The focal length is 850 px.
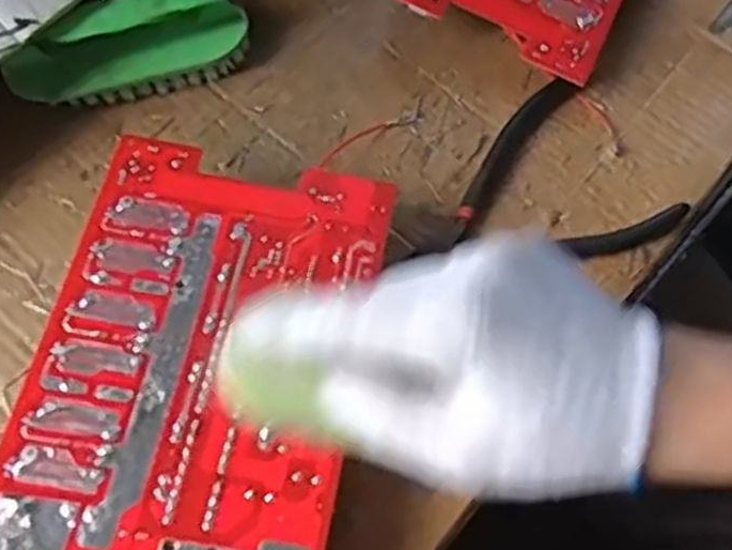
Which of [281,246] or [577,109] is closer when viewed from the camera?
[281,246]

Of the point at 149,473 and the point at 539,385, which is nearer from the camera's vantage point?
the point at 539,385

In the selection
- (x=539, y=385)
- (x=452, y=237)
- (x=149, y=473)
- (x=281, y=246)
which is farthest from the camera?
(x=452, y=237)

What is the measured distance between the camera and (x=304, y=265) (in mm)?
386

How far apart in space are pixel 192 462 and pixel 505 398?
13.7 centimetres

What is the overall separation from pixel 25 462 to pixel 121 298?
7.0 cm

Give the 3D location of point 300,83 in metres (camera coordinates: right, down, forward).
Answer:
(-0.035, -0.105, 0.469)

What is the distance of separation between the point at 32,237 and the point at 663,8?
0.365 meters

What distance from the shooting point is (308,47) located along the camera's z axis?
18.78 inches

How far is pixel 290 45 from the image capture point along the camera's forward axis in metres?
0.478

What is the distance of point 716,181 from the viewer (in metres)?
0.431

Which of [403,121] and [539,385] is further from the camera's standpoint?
[403,121]

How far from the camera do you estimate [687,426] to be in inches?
11.84

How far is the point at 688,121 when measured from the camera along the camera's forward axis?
17.49 inches

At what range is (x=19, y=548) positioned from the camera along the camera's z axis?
34.1 centimetres

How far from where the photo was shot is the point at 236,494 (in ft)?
1.149

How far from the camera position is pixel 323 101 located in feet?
1.523

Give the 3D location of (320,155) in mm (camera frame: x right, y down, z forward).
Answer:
(-24, -63, 454)

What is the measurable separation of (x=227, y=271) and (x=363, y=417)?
114mm

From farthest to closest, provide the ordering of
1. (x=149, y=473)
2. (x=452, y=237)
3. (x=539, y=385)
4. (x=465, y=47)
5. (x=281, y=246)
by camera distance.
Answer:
(x=465, y=47) → (x=452, y=237) → (x=281, y=246) → (x=149, y=473) → (x=539, y=385)

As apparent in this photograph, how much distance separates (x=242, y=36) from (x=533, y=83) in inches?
6.36

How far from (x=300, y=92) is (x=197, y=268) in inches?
5.17

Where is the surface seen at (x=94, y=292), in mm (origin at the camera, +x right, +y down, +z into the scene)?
(-111, 6, 378)
